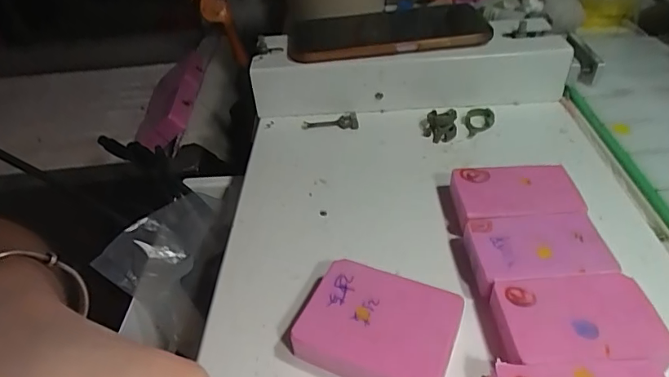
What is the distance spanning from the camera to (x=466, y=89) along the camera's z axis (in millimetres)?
375

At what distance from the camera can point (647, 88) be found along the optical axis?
0.38 m

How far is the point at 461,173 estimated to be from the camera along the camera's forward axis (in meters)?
0.29

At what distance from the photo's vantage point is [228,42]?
75.1 centimetres

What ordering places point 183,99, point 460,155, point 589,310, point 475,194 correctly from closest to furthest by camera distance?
point 589,310 < point 475,194 < point 460,155 < point 183,99

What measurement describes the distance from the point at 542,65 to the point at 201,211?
0.30 metres

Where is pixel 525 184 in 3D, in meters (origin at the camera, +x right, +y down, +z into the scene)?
(0.118, -0.003, 0.284)

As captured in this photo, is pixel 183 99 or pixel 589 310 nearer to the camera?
pixel 589 310

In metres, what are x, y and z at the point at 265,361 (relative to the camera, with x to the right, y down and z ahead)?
(-0.033, 0.084, 0.222)

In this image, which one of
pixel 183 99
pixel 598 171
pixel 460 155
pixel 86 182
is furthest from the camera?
pixel 183 99

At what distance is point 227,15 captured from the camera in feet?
2.51

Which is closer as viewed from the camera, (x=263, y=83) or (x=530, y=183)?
(x=530, y=183)

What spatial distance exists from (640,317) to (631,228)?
8.4 centimetres

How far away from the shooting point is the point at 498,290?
8.96 inches

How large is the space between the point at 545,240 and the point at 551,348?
64mm

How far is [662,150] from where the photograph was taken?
313mm

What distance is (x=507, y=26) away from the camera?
400mm

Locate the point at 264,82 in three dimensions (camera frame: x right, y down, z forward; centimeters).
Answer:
(-5.6, -8.6, 37.1)

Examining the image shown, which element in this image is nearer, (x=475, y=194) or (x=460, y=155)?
(x=475, y=194)

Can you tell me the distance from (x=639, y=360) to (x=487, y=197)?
4.36 inches

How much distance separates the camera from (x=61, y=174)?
0.48m

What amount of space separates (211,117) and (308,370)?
0.41 m

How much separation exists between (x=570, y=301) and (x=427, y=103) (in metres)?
0.21
